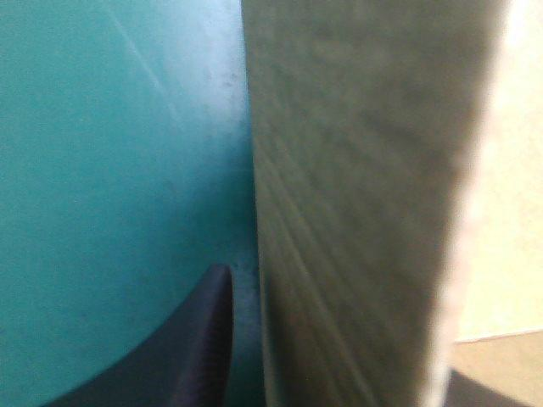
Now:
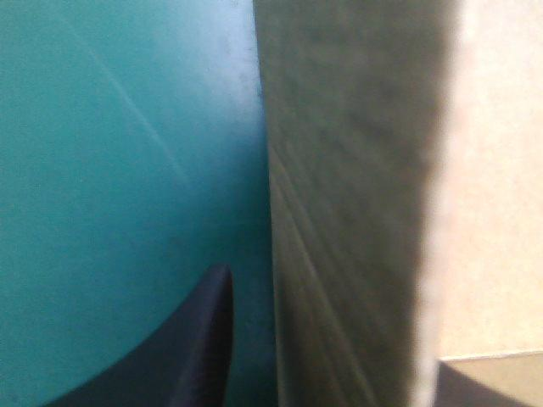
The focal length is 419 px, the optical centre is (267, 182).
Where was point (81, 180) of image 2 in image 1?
[81, 117]
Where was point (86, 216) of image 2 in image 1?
[83, 152]
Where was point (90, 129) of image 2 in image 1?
[94, 70]
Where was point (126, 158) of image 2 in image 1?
[127, 101]
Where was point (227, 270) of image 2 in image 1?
on the gripper
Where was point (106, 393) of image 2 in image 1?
on the gripper
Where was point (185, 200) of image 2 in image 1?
[179, 144]
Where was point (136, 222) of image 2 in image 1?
[131, 161]
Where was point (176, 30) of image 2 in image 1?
out of view
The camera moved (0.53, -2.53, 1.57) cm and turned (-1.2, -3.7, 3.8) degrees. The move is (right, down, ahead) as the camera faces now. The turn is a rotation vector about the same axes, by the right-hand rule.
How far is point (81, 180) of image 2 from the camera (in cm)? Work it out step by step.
In image 1: (81, 117)
Lens distortion: small
Without the rotation = (81, 117) rotated by (1.2, 3.7, -3.8) degrees = (108, 121)
Disparity in y = 121 - 180 = -59 px
Pixels from centre = 121 - 182 = -61 px
Depth = (focal length * move down - pixels from centre * move ahead) / disparity = (419 * (-2.53) - (-61) * 1.57) / (-59) = (-1060.07 - (-95.77)) / (-59) = -964.3 / (-59) = 16.3 cm
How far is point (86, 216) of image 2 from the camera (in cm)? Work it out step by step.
In image 1: (83, 152)
Lens distortion: small
Without the rotation = (83, 152) rotated by (1.2, 3.7, -3.8) degrees = (112, 155)
Disparity in y = 155 - 216 = -61 px
Pixels from centre = 155 - 182 = -27 px
Depth = (focal length * move down - pixels from centre * move ahead) / disparity = (419 * (-2.53) - (-27) * 1.57) / (-61) = (-1060.07 - (-42.39)) / (-61) = -1017.68 / (-61) = 16.7 cm
